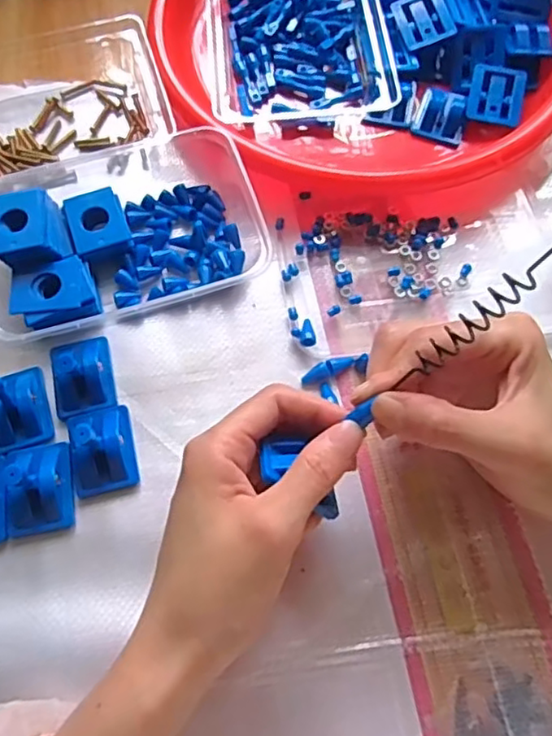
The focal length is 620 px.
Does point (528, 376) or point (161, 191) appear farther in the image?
point (161, 191)

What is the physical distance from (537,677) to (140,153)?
374 mm

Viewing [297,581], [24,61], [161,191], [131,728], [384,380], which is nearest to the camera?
[131,728]

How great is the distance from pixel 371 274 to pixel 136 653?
24.1 cm

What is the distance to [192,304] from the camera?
0.381 metres

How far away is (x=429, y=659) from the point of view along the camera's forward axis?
1.037 ft

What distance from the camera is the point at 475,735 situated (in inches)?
12.05

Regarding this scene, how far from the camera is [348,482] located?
0.344 meters

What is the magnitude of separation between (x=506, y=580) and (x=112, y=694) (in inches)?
7.62

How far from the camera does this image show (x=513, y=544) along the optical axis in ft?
1.099

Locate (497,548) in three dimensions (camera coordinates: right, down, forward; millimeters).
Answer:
(111, 89, 335)

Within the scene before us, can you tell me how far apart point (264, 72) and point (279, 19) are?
4.8cm

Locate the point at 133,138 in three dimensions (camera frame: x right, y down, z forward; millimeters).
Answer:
(-100, -162, 420)

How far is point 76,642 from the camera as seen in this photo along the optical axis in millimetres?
310

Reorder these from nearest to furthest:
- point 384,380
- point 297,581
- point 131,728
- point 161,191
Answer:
point 131,728 → point 384,380 → point 297,581 → point 161,191

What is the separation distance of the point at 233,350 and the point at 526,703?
21.9cm

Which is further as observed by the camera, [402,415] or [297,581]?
[297,581]

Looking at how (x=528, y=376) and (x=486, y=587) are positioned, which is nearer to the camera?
(x=528, y=376)

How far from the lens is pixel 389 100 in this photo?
396 mm

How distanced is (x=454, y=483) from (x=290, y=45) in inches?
12.67

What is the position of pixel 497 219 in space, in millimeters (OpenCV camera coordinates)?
(141, -95, 398)

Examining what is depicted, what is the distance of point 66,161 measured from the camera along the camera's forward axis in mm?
413

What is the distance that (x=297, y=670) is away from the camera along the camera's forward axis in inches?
12.16
